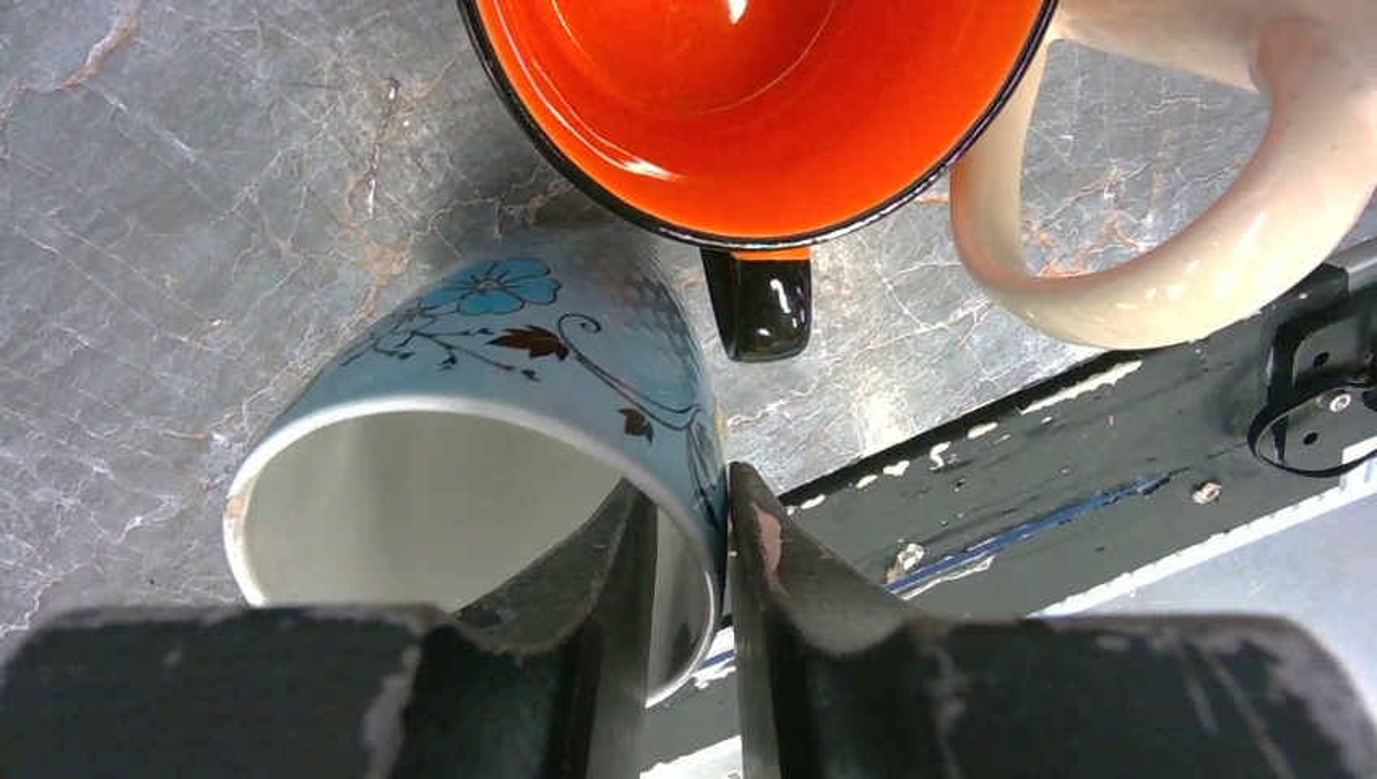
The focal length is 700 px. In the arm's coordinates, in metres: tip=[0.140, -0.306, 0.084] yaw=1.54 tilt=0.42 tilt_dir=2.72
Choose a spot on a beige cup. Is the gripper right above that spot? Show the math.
Beige cup: at (1288, 49)
Where the gripper would land: (690, 479)
Gap right in the picture: about 0.066 m
Gap up in the picture: about 0.084 m
Picture right, in the arm's axes = (cos(yaw), sin(yaw)) = (cos(1.54), sin(1.54)) = (0.031, 1.000)
Picture up, in the arm's axes = (-sin(yaw), cos(yaw)) = (-1.000, 0.031)
Move = gap right * picture right + gap up * picture up = 0.066 * (0.031, 1.000) + 0.084 * (-1.000, 0.031) = (-0.082, 0.069) m
New position = tip + move = (0.140, -0.306) + (-0.082, 0.069) = (0.058, -0.237) m
Length of the move = sqrt((-0.082)^2 + 0.069^2) = 0.107 m
Lined up (within 0.02 m)? 0.107 >= 0.02, so no
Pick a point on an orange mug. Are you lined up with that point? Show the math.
Orange mug: at (752, 120)
Where the gripper would land: (690, 479)
Gap right in the picture: about 0.023 m
Gap up in the picture: about 0.065 m
Picture right, in the arm's axes = (cos(yaw), sin(yaw)) = (cos(1.54), sin(1.54)) = (0.031, 1.000)
Picture up, in the arm's axes = (-sin(yaw), cos(yaw)) = (-1.000, 0.031)
Move = gap right * picture right + gap up * picture up = 0.023 * (0.031, 1.000) + 0.065 * (-1.000, 0.031) = (-0.064, 0.025) m
New position = tip + move = (0.140, -0.306) + (-0.064, 0.025) = (0.076, -0.281) m
Length of the move = sqrt((-0.064)^2 + 0.025^2) = 0.069 m
Lined up (within 0.02 m)? 0.069 >= 0.02, so no
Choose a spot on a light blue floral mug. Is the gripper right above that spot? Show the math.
Light blue floral mug: at (518, 393)
Where the gripper would land: (690, 479)
Gap right in the picture: about -0.030 m
Gap up in the picture: about 0.037 m
Picture right, in the arm's axes = (cos(yaw), sin(yaw)) = (cos(1.54), sin(1.54)) = (0.031, 1.000)
Picture up, in the arm's axes = (-sin(yaw), cos(yaw)) = (-1.000, 0.031)
Move = gap right * picture right + gap up * picture up = -0.030 * (0.031, 1.000) + 0.037 * (-1.000, 0.031) = (-0.038, -0.029) m
New position = tip + move = (0.140, -0.306) + (-0.038, -0.029) = (0.102, -0.335) m
Length of the move = sqrt((-0.038)^2 + (-0.029)^2) = 0.048 m
Lined up (within 0.02 m)? 0.048 >= 0.02, so no
